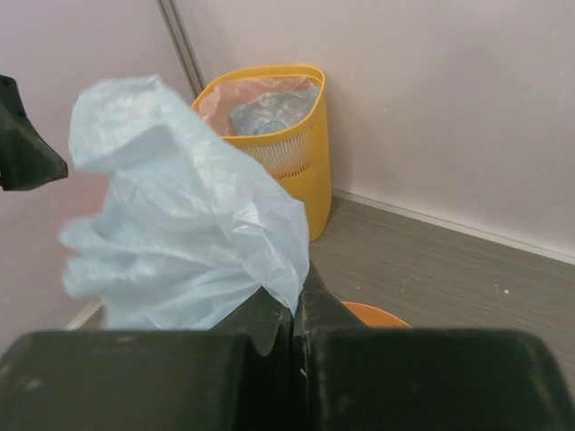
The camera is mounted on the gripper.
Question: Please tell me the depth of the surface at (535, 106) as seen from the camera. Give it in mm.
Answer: 574mm.

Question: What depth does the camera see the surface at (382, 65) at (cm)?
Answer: 67.9cm.

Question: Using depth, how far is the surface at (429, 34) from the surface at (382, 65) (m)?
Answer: 0.098m.

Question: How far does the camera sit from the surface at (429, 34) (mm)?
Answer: 600mm.

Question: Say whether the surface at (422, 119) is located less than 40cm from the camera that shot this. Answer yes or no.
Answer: No.

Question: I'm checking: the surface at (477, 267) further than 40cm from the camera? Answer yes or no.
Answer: Yes.

